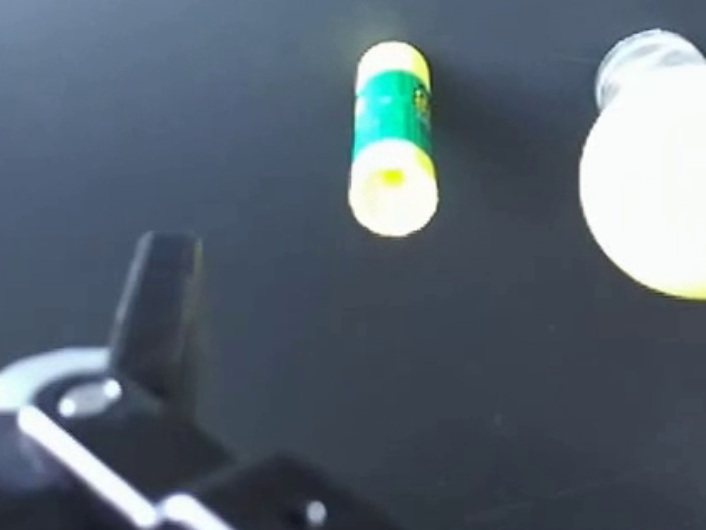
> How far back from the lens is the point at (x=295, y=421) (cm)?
approximately 64.6 centimeters
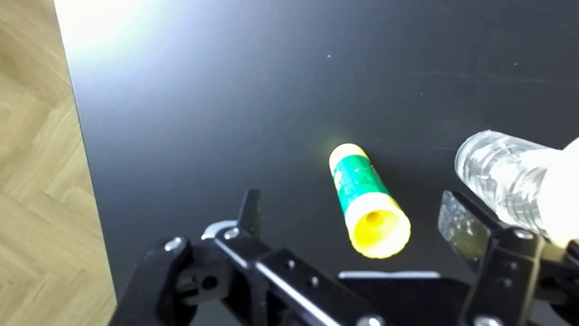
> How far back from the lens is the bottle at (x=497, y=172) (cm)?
approximately 21.5 centimeters
